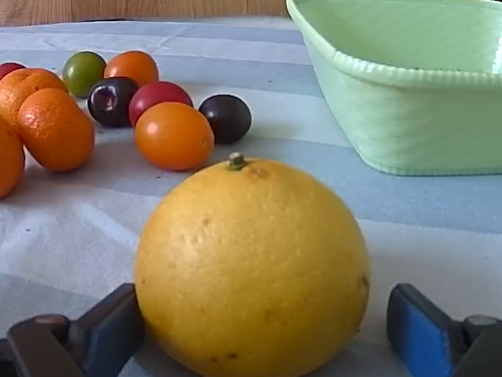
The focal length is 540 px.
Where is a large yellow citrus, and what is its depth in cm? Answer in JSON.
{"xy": [249, 259], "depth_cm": 10.8}
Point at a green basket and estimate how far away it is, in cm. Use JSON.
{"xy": [434, 85], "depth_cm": 19.7}
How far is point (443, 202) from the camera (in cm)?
22.0
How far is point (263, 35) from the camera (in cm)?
45.1
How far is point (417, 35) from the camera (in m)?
0.352
